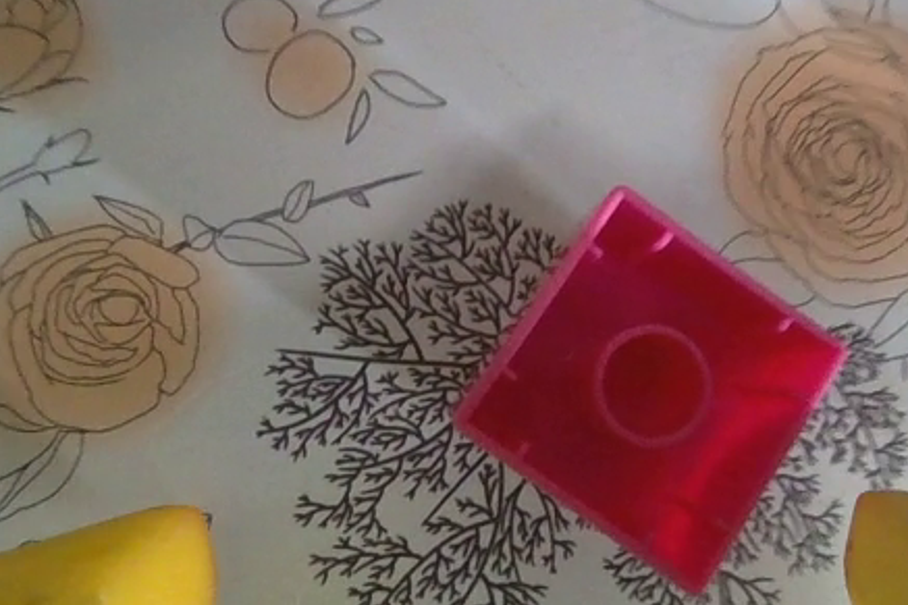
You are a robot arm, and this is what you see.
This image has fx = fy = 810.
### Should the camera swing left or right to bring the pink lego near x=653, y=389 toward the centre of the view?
right

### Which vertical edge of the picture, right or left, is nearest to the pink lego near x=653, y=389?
right

